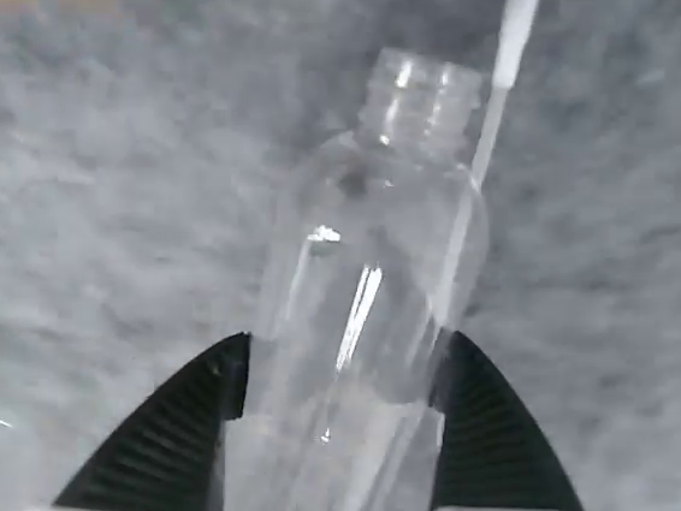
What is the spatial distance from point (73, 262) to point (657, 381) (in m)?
0.156

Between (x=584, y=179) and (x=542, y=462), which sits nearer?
(x=542, y=462)

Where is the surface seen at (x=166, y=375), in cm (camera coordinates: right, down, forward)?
(-4.8, 3.3, 15.0)

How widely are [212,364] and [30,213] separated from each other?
0.201ft

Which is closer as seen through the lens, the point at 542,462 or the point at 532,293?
the point at 542,462

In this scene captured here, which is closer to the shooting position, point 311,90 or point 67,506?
point 67,506

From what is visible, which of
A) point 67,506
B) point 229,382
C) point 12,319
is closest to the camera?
point 67,506

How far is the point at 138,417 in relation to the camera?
0.098 metres

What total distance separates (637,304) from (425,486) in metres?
0.079

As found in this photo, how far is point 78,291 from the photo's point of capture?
5.54 inches

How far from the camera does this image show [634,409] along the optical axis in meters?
0.150

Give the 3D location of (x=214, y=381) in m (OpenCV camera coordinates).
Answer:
(-0.026, 0.026, 0.110)

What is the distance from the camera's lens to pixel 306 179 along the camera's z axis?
12.4 cm

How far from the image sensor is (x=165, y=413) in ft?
0.327

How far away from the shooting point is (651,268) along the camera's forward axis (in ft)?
0.436

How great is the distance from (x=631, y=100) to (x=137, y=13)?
10.4 cm

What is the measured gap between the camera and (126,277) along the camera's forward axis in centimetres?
13.8

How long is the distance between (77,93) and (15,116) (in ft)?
0.054

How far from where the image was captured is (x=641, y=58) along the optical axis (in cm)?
11.2

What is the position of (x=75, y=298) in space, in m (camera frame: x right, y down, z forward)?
(-0.069, 0.011, 0.142)

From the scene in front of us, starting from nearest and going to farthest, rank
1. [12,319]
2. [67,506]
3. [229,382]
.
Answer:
[67,506], [229,382], [12,319]

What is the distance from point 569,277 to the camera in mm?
134

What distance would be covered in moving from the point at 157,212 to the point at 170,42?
0.127ft
